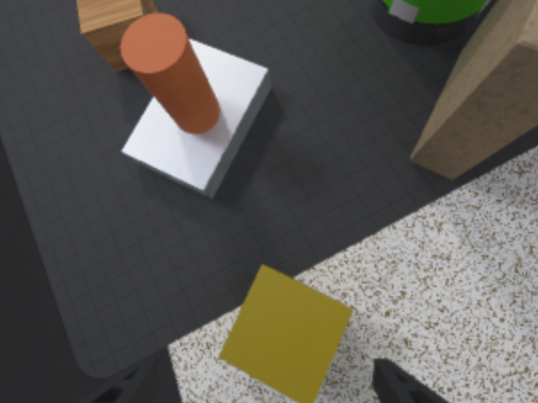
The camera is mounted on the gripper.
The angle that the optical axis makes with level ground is 76 deg.
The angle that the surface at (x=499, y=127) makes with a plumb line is 0 deg.
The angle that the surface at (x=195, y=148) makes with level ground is 0 deg.
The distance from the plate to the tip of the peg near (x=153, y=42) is 6 cm.
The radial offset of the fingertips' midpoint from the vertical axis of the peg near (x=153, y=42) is 13 cm.
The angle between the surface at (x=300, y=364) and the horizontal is 0 deg.
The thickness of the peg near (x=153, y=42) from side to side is 3 cm.
